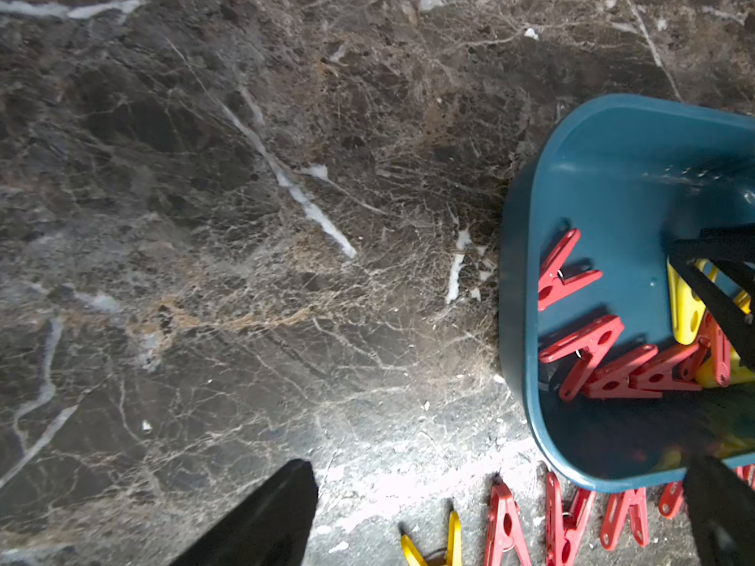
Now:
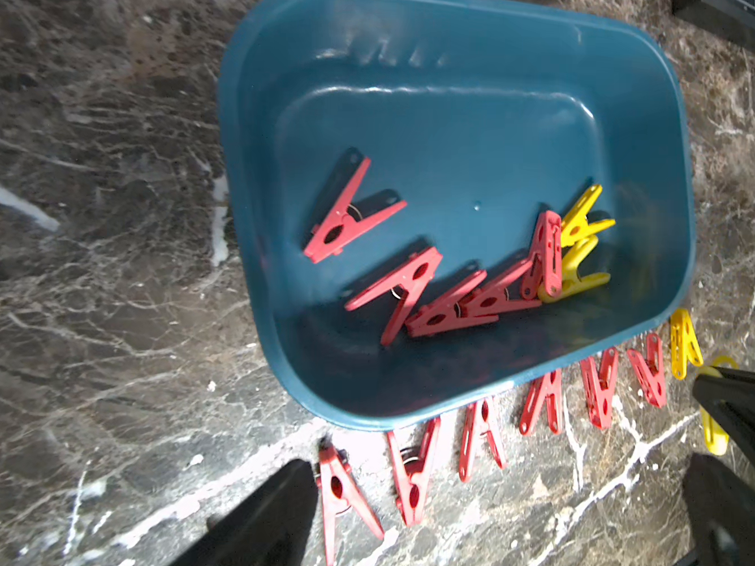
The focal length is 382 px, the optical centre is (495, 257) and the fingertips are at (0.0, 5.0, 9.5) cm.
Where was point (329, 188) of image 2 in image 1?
[547, 250]
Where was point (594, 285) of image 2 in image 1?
[749, 380]
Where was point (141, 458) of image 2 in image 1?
[369, 456]
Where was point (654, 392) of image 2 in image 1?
out of view
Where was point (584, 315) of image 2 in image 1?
[742, 409]
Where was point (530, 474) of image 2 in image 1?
[661, 558]
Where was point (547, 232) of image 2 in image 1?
[717, 320]
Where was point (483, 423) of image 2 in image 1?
[634, 495]
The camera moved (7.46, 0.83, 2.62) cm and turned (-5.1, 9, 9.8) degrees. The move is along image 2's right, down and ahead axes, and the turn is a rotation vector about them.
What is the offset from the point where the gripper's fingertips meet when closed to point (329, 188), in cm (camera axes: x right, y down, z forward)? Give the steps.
Same point in image 1: (547, 250)
Lens distortion: small
Corrected for the turn = (547, 250) rotated by (5.1, -9, -9.8) degrees = (482, 213)
Disparity in x = 482 - 329 = 153 px
Pixels from centre = 482 - 495 = -13 px
Depth = (focal length × move right - pixels from centre × move ahead) / disparity = (382 × 7.46 - (-13) × 2.62) / 153 = (2849.72 - (-34.06)) / 153 = 2883.78 / 153 = 18.8 cm
Right of the camera ≈ -8.2 cm
Down from the camera ≈ -3.2 cm
Offset = (right, down, depth) - fingertips = (-8.2, -3.2, 18.8) - (0.0, 5.0, 9.5) = (-8.2, -8.2, 9.3) cm
Would the fingertips close on that exact spot? no
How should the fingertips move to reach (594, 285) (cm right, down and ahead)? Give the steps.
Same point in image 1: (749, 380)
Lens distortion: small
Corrected for the turn = (749, 380) rotated by (5.1, -9, -9.8) degrees = (679, 300)
Disparity in x = 679 - 594 = 85 px
Pixels from centre = 679 - 495 = 184 px
Depth = (focal length × move right - pixels from centre × move ahead) / disparity = (382 × 7.46 - 184 × 2.62) / 85 = (2849.72 - 482.08) / 85 = 2367.64 / 85 = 27.9 cm
Right of the camera ≈ 7.3 cm
Down from the camera ≈ 1.9 cm
Offset = (right, down, depth) - fingertips = (7.3, 1.9, 27.9) - (0.0, 5.0, 9.5) = (7.3, -3.1, 18.4) cm
Would the fingertips close on that exact spot? no
